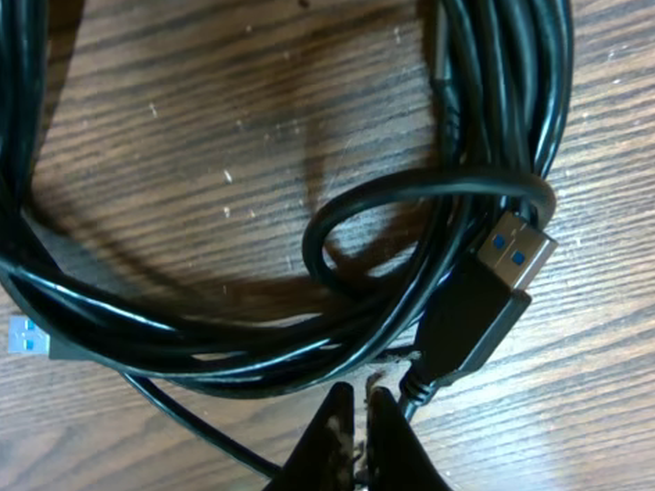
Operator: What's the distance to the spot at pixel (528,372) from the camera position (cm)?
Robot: 15.5 cm
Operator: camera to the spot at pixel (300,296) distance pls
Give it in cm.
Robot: 14.0 cm
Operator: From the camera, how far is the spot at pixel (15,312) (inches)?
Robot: 5.9 in
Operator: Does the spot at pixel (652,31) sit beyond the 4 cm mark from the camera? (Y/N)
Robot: Y
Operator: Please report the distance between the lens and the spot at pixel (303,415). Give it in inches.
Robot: 6.9 in
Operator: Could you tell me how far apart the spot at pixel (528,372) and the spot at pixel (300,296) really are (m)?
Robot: 0.086 m
